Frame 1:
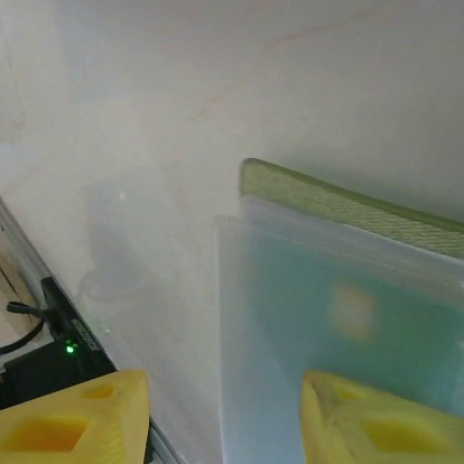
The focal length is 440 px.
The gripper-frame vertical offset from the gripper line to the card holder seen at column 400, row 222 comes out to four centimetres up.
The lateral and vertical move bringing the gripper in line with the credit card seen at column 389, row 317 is three centimetres right and one centimetre up.
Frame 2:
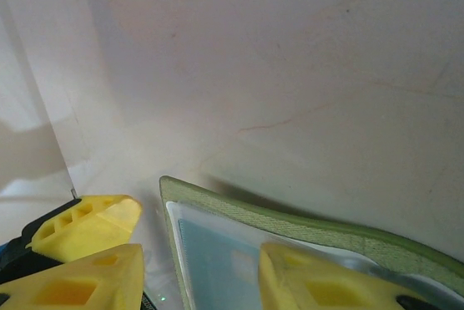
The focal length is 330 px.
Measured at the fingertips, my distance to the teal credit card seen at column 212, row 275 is three centimetres.
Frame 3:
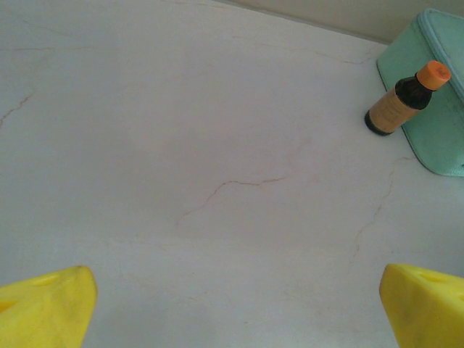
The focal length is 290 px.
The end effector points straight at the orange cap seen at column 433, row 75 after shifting twenty-one centimetres right and four centimetres up.
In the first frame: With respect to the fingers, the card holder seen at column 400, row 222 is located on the right.
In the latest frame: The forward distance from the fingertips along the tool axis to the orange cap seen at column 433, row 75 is twenty-five centimetres.
